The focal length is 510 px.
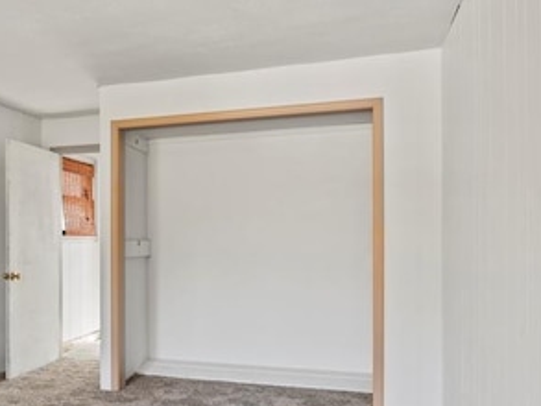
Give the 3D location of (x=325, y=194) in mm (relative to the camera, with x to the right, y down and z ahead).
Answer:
(427, -57, 4417)

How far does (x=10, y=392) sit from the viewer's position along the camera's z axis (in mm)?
3631

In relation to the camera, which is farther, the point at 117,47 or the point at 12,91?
the point at 12,91

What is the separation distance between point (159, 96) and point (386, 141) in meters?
1.68

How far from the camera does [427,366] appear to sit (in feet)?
11.5

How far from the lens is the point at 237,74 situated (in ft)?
12.6

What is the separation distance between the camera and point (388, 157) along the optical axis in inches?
143

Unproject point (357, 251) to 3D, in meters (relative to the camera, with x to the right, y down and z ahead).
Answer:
(0.67, 0.41, 4.35)

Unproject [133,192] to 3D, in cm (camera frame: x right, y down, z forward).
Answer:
(-122, -9, 439)

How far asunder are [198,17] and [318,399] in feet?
8.99

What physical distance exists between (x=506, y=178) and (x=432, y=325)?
1.70 meters

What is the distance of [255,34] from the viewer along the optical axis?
3194 mm

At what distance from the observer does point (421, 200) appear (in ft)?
11.7

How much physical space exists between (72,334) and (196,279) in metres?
2.27

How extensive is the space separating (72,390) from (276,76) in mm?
2852

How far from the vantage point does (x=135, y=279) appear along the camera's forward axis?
4350 mm

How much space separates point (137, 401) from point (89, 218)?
3351mm

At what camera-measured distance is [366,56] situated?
3.70m

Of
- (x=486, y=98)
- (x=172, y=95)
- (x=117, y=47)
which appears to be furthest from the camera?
(x=172, y=95)

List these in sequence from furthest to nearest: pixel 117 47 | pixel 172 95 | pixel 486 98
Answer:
pixel 172 95
pixel 117 47
pixel 486 98

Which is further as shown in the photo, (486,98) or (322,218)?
(322,218)

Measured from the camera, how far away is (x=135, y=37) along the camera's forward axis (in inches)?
123

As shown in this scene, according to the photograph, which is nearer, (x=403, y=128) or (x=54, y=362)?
(x=403, y=128)
